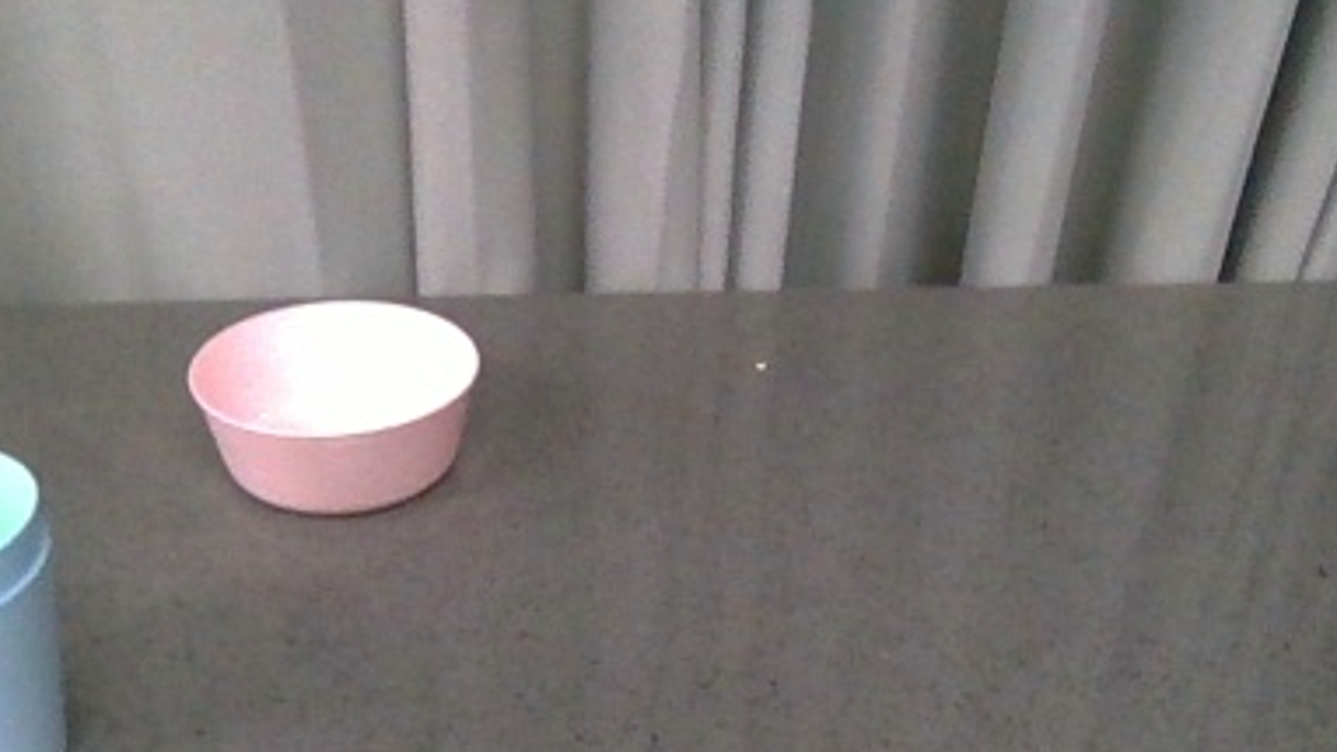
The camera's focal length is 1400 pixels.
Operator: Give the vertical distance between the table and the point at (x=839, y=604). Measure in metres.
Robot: 0.000 m
